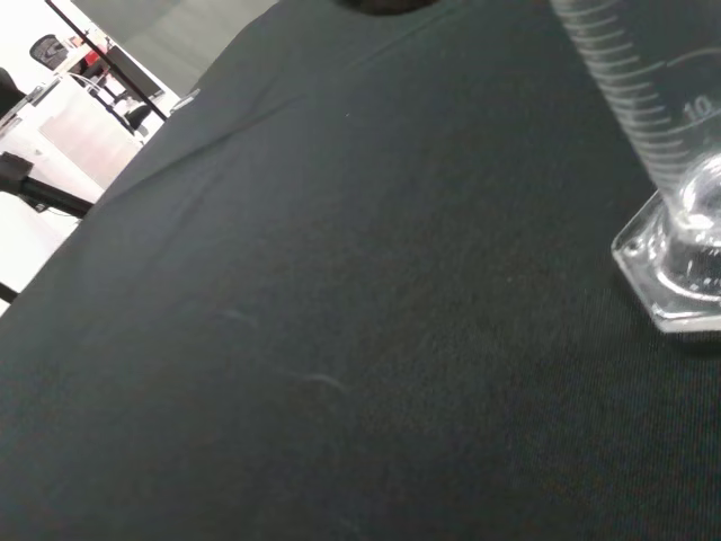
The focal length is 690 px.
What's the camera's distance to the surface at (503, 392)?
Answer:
approximately 0.179 metres
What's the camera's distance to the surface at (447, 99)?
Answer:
approximately 0.330 metres
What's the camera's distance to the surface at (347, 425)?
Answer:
approximately 0.210 metres
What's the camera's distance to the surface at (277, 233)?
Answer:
approximately 0.351 metres
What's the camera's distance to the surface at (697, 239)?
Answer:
approximately 0.161 metres
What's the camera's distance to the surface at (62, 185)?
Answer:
approximately 2.740 metres
